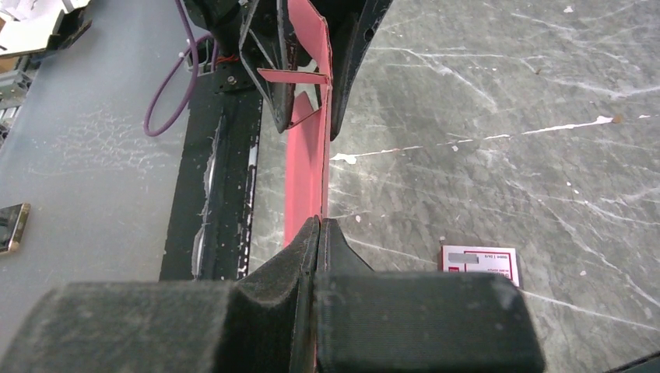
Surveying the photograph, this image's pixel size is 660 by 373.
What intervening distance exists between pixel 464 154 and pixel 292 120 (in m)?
0.252

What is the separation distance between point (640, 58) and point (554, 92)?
105mm

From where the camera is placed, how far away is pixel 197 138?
0.496 metres

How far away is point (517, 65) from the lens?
16.89 inches

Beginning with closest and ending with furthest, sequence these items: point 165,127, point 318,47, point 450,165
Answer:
point 318,47 → point 450,165 → point 165,127

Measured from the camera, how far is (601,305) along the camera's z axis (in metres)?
0.304

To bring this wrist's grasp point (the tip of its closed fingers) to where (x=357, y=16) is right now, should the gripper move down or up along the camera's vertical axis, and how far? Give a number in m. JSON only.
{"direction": "up", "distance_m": 0.138}

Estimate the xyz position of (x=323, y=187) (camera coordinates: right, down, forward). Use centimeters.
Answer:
(-0.5, 0.1, 14.5)

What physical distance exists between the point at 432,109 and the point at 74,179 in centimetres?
54.8

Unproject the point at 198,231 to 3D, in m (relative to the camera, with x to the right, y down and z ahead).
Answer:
(-0.174, 0.059, 0.428)

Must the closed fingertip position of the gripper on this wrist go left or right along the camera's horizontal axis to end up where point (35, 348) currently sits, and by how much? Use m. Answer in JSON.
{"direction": "left", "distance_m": 0.021}

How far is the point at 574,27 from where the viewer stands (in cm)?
43.3

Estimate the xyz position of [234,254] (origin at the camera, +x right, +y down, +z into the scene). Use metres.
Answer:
(-0.123, 0.084, 0.408)

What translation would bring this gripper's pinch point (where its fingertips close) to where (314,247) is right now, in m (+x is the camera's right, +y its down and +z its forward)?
(-0.001, 0.001, -0.042)

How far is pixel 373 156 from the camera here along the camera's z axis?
16.61 inches

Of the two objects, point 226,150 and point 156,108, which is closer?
point 226,150

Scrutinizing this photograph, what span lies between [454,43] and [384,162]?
206mm

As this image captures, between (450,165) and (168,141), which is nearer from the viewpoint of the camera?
(450,165)

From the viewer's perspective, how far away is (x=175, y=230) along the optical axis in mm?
438

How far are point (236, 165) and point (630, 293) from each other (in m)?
0.451

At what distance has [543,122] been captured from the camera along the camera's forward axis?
0.390m

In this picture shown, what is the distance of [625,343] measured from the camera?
28.9 cm

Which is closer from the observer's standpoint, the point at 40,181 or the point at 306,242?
the point at 306,242

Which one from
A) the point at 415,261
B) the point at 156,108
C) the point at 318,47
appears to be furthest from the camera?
the point at 156,108

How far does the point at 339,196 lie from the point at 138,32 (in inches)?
21.78

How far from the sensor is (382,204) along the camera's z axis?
392 mm

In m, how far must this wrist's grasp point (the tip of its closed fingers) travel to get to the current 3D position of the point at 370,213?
0.247
